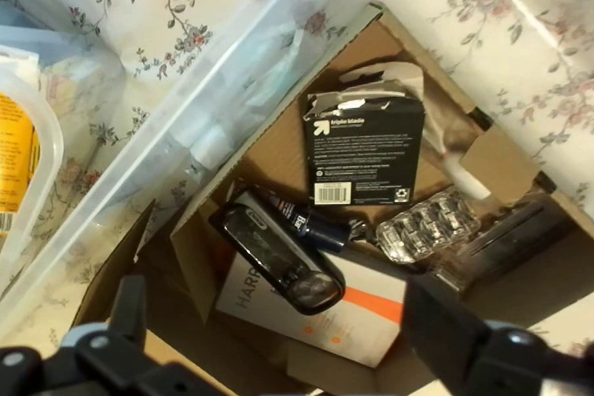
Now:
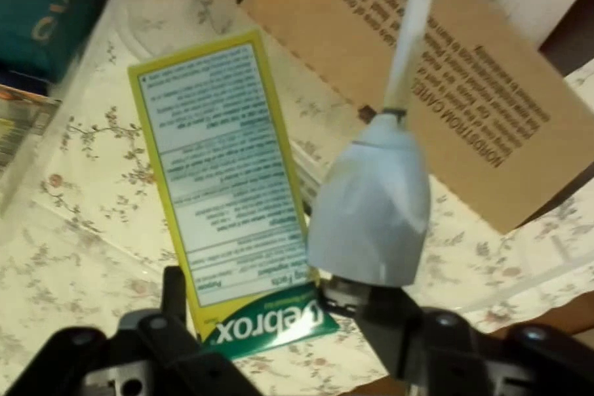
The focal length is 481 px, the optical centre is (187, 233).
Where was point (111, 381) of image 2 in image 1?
on the gripper
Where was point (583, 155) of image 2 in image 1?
out of view
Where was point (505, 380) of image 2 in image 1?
on the gripper
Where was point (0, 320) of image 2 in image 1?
out of view
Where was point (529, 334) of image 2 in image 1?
on the gripper
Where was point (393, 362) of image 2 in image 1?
on the gripper
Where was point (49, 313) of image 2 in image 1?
out of view
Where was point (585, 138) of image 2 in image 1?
out of view
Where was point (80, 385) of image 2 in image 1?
on the gripper
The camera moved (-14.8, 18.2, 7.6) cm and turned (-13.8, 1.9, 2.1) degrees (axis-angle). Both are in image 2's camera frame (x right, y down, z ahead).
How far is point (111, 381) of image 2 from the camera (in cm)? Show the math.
Match in image 1: it moves with the camera, so can't triangulate
Estimated depth: about 11.3 cm
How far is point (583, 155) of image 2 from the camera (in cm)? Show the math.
Match in image 1: out of view, so can't triangulate
Estimated depth: about 34.2 cm
